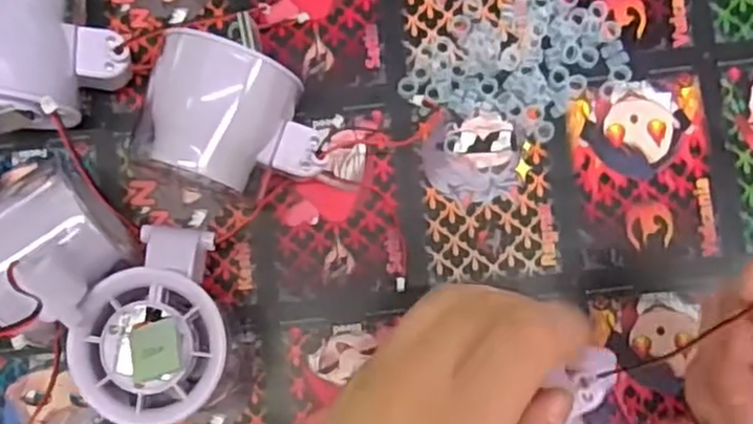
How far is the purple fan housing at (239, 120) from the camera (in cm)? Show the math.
Edges: (133, 141), (319, 141)
True span ≈ 7.7 cm
Apparent span = 319 - 133 = 186 px
Focal length ≈ 730 px
Depth = focal length · true span / apparent span = 730 · 7.7 / 186 = 30.2 cm
